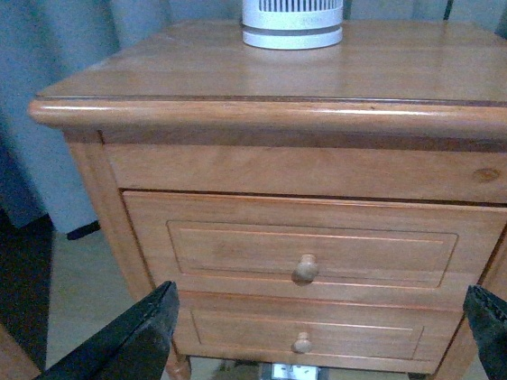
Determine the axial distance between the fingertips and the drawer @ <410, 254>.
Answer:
223 millimeters
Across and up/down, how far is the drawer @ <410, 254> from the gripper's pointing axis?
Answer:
right: 115 millimeters, down: 143 millimeters
